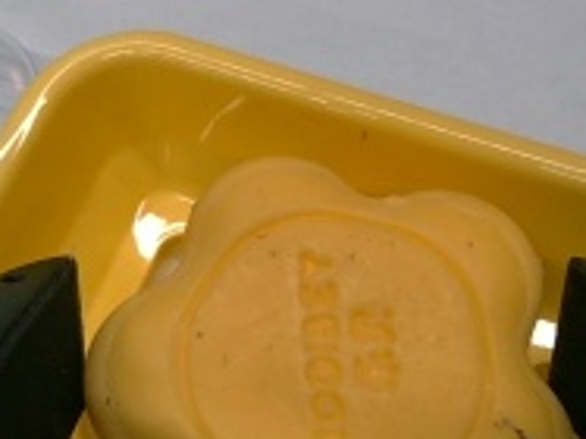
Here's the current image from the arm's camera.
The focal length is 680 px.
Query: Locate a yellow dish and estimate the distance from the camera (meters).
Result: (67, 101), 0.11m
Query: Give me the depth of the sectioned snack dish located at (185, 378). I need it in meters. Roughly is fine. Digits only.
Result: not visible
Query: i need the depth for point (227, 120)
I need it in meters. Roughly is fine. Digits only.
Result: 0.12
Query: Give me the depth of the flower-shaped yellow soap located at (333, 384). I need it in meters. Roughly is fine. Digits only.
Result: 0.08
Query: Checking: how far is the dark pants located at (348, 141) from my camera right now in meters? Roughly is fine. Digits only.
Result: not in frame
